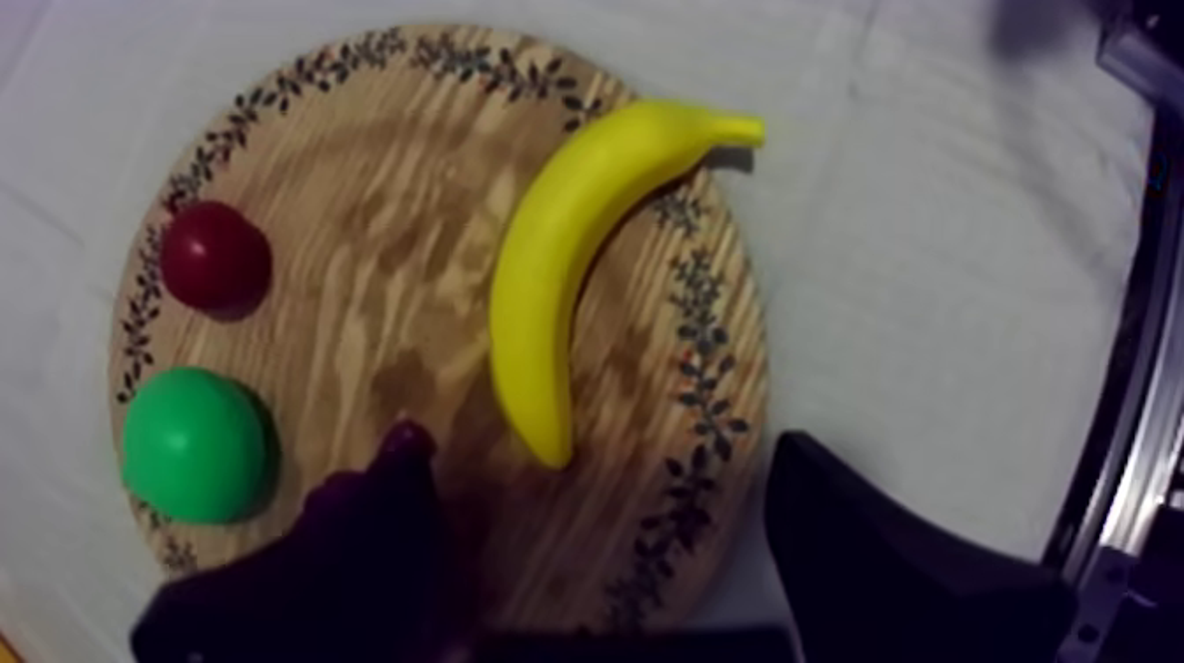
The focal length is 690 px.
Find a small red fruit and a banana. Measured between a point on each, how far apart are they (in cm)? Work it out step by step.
Small red fruit: at (217, 256), depth ≈ 26.9 cm
Banana: at (562, 265), depth ≈ 25.5 cm
Difference in the image plane ≈ 15.6 cm
Depth difference = 26.9 - 25.5 = 1.4 cm
Distance = sqrt(difference in the image plane^2 + depth difference^2) = sqrt(15.6^2 + 1.4^2) = 15.7 cm
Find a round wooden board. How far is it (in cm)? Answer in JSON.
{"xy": [379, 201], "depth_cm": 30.9}
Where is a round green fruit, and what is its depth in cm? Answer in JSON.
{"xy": [196, 441], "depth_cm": 24.5}
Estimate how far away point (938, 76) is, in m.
0.277
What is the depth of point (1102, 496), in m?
0.244
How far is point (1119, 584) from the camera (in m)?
0.236
